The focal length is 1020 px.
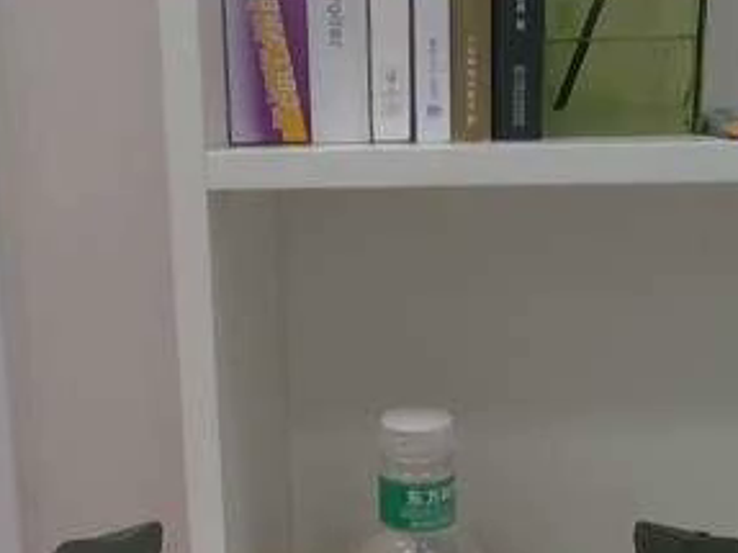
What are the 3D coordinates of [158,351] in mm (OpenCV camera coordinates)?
(-156, 55, 745)

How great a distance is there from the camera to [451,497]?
527 mm

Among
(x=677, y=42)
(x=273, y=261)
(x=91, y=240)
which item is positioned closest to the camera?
(x=677, y=42)

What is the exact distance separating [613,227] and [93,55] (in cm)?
38.2

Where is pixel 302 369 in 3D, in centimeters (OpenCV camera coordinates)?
(-4.9, 6.7, 73.1)

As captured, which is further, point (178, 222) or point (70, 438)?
point (70, 438)

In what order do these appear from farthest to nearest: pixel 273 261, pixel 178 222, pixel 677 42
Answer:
1. pixel 273 261
2. pixel 677 42
3. pixel 178 222

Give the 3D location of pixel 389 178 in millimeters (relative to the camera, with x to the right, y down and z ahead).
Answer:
(9, -45, 472)

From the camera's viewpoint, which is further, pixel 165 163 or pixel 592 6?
pixel 165 163

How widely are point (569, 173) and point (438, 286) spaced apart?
260 millimetres

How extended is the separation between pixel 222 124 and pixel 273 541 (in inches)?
11.74

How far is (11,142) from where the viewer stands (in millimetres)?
727

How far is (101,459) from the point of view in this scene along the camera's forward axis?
0.763 meters

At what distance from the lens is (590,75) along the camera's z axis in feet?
1.866

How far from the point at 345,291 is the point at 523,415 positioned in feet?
0.510

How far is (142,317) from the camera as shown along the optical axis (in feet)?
2.435

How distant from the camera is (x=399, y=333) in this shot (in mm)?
723

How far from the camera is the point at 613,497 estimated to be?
0.735 m

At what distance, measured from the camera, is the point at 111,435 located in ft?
2.492

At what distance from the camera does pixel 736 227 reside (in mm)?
700

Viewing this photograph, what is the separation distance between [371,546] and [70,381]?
1.058ft

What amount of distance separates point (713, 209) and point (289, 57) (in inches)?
13.22

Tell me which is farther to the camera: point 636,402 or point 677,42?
point 636,402
